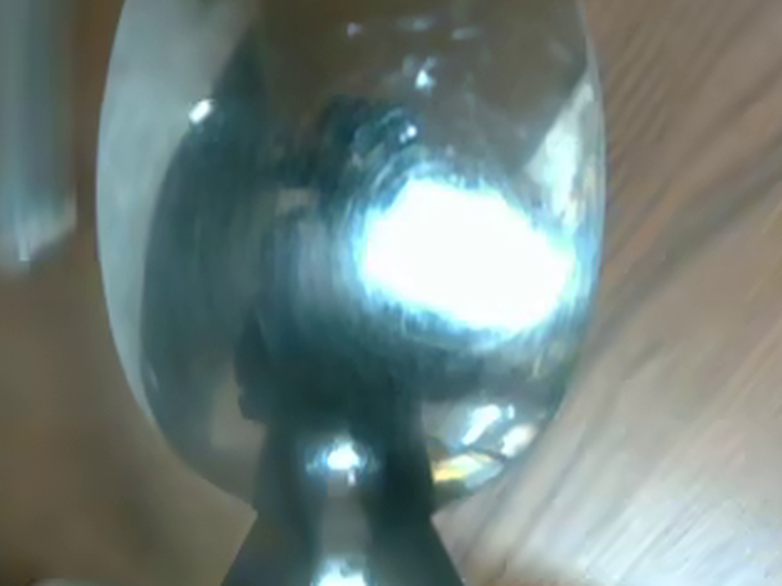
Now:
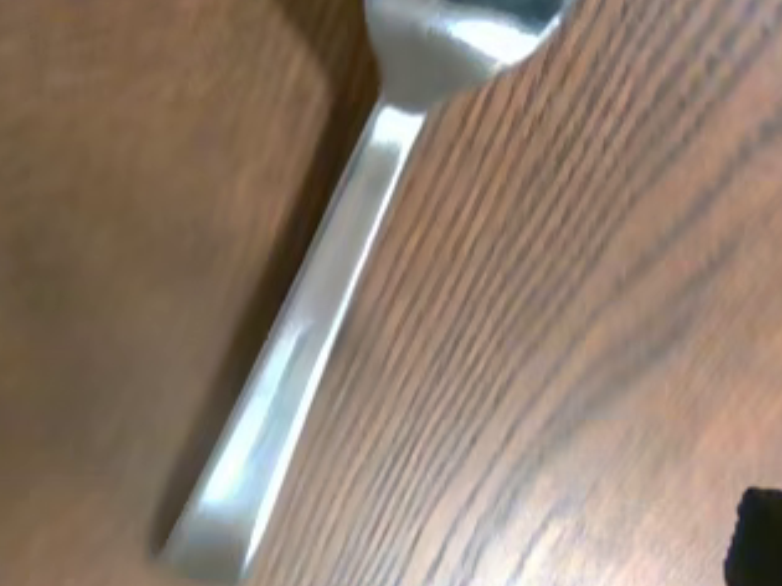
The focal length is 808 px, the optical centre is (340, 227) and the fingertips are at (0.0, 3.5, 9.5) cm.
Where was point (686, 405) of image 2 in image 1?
[775, 263]
